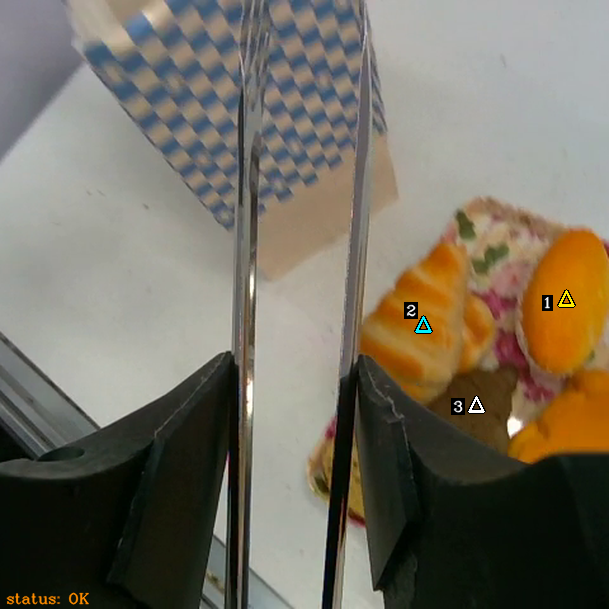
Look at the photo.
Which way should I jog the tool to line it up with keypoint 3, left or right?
right
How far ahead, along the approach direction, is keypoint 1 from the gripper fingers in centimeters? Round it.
15
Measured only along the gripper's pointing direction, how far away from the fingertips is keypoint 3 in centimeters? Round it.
9
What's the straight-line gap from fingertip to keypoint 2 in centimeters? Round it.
20
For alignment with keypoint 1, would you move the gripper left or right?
right
